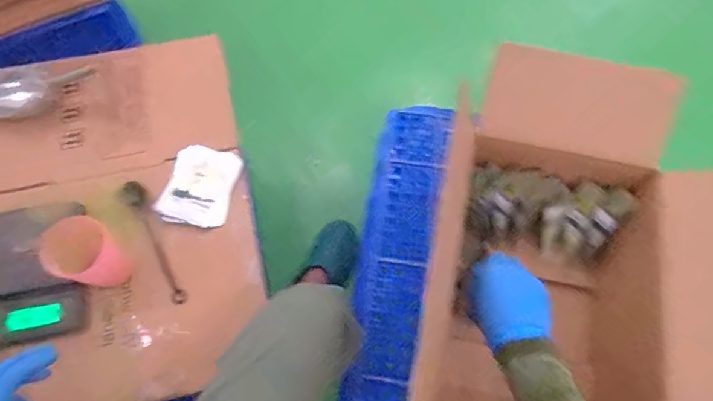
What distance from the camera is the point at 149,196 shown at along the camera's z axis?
0.756m

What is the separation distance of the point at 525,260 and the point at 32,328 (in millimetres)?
706

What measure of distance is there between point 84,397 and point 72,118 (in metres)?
0.439

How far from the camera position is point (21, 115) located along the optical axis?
0.804 meters

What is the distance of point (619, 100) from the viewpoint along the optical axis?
1.981ft

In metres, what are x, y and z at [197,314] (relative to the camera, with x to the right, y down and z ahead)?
(-0.230, 0.165, 0.696)

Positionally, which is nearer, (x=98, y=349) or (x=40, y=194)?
(x=98, y=349)

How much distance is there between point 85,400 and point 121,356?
0.066m

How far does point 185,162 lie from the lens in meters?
0.781

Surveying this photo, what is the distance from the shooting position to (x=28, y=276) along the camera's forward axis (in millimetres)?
672

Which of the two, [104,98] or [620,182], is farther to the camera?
[104,98]

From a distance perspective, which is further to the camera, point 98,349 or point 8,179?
point 8,179

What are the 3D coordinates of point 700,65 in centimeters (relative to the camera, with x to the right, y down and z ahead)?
(92.6, -36.4, 129.8)

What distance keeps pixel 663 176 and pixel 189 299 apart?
2.203 feet

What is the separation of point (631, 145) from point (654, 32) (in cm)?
111.4

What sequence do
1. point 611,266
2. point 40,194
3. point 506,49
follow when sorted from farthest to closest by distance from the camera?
point 40,194 > point 611,266 > point 506,49

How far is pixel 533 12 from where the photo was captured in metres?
1.865

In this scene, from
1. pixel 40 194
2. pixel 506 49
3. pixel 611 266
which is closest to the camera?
pixel 506 49

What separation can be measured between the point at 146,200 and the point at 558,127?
0.615 meters

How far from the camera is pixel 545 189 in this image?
0.686 meters

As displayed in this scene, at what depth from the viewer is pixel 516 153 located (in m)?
0.668

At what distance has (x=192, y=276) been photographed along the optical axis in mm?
716

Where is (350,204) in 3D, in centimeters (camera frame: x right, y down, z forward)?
(-2.0, 1.2, 152.4)
